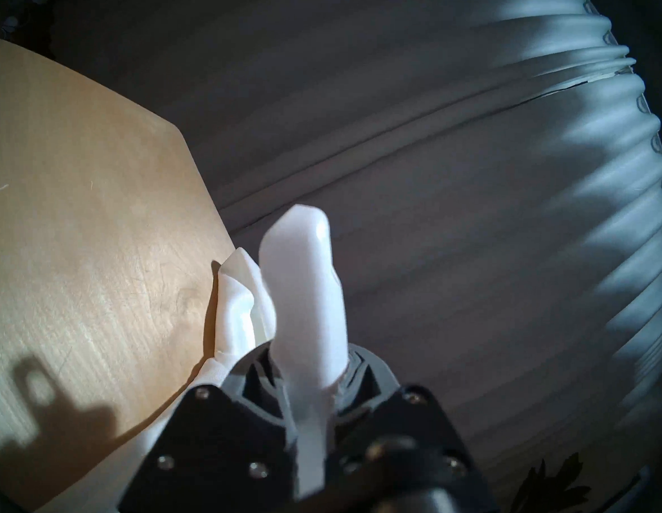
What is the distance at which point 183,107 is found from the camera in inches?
36.20

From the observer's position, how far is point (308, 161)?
3.105ft

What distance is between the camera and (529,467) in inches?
43.38

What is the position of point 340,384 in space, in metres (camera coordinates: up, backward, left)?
(-0.044, -0.091, -0.003)

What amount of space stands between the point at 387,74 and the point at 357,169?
34.8 centimetres

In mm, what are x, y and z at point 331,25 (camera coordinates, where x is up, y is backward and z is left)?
(826, -884, -8)

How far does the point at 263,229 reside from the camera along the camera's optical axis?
0.997 meters

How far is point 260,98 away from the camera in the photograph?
3.019ft

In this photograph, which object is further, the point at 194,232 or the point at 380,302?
the point at 380,302

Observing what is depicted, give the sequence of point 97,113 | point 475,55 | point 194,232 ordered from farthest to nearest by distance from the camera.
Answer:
point 475,55, point 194,232, point 97,113

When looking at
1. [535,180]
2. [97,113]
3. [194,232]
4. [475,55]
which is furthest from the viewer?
[535,180]

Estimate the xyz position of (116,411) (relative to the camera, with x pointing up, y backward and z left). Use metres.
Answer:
(-0.092, -0.134, 0.127)

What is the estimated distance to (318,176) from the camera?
37.46 inches

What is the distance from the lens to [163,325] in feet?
0.683

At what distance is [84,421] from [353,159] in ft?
3.135

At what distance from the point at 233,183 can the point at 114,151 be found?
0.762 m

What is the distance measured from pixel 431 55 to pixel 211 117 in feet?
2.685

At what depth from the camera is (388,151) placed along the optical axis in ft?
3.122

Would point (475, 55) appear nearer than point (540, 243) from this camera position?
Yes

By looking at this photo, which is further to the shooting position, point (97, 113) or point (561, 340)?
point (561, 340)

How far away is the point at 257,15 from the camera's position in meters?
0.875

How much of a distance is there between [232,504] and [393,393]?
5.4 centimetres
